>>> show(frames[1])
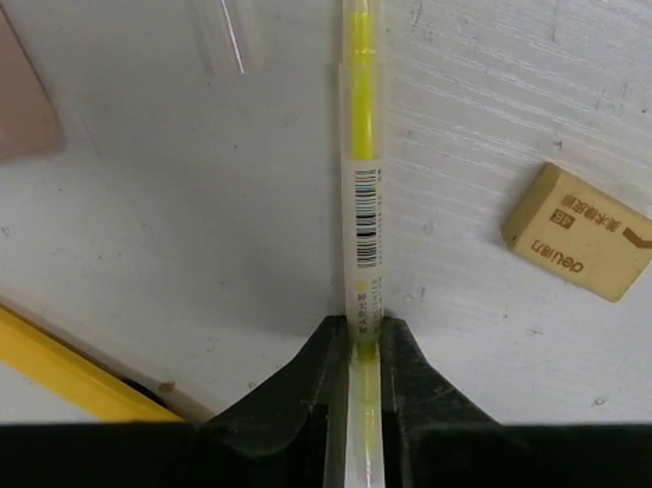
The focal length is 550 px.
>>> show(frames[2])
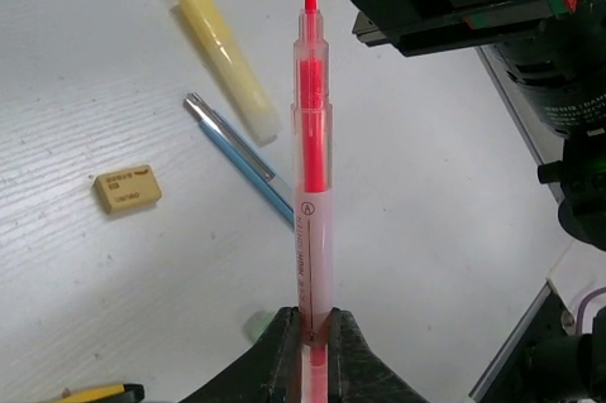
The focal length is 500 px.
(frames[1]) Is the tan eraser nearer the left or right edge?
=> Right
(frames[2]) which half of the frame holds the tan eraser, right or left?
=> Left
